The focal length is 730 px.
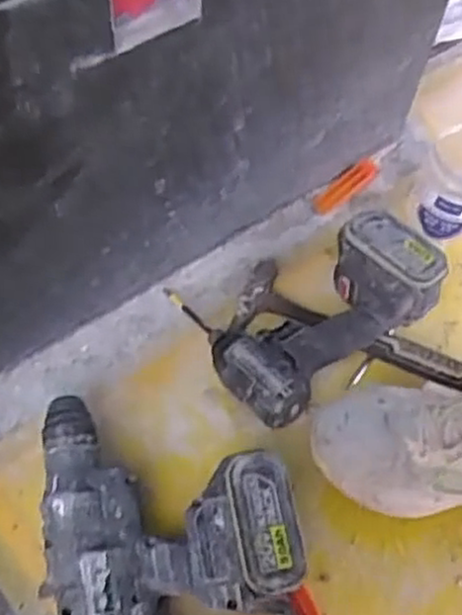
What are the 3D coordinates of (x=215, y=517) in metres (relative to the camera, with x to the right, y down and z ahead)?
(-0.013, 0.169, 0.589)

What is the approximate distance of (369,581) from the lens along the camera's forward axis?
0.644 m

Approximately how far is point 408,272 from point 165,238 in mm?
237

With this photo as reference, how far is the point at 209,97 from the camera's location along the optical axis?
596 millimetres

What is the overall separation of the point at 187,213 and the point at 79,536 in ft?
1.027

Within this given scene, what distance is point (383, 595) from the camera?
0.640m

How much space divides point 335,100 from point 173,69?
0.242 m

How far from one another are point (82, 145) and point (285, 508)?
323mm

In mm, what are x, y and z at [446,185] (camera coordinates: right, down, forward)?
(222, -126, 758)

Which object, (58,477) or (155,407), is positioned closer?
(58,477)

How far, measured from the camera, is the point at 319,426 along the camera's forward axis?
0.641m

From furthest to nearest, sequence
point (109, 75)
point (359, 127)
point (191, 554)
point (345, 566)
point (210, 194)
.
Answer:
1. point (359, 127)
2. point (210, 194)
3. point (345, 566)
4. point (191, 554)
5. point (109, 75)

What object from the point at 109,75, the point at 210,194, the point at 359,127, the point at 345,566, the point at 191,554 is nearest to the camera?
the point at 109,75

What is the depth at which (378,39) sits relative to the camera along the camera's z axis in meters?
0.699

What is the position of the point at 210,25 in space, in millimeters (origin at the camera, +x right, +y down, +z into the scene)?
(-15, -205, 533)

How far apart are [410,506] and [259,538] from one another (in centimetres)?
15.6

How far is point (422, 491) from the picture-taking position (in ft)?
2.129

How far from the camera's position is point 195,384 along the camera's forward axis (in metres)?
0.719

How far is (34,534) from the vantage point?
2.099 feet

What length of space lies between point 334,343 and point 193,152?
223mm

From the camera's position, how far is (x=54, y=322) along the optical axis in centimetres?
70.2

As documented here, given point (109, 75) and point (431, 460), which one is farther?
point (431, 460)

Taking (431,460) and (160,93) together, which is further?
(431,460)
